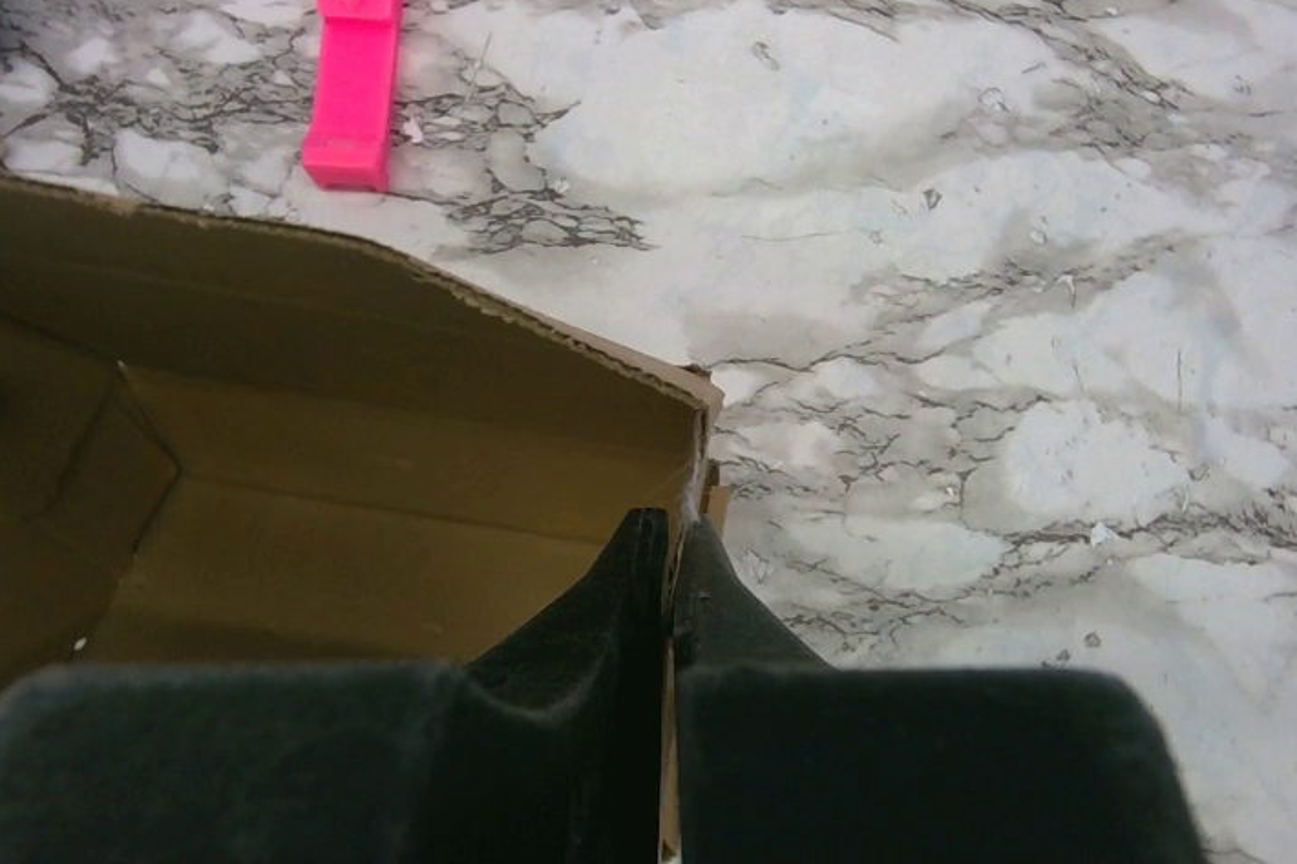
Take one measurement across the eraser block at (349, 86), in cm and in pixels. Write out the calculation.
Real size ~ 2.5 cm
Opposite edges: (318, 84), (393, 89)
Size in the image = sqrt((393 - 318)**2 + (89 - 84)**2) = 75 px
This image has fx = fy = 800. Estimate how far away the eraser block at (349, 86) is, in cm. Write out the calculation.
Distance = focal length * real size / size in the image = 800 * 2.5 / 75 = 26.7 cm
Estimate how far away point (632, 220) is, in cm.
27.7
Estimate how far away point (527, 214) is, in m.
0.275
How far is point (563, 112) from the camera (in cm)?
27.9
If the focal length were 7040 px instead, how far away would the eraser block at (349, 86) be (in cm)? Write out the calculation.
Distance = focal length * real size / size in the image = 7040 * 2.5 / 75 = 234.7 cm
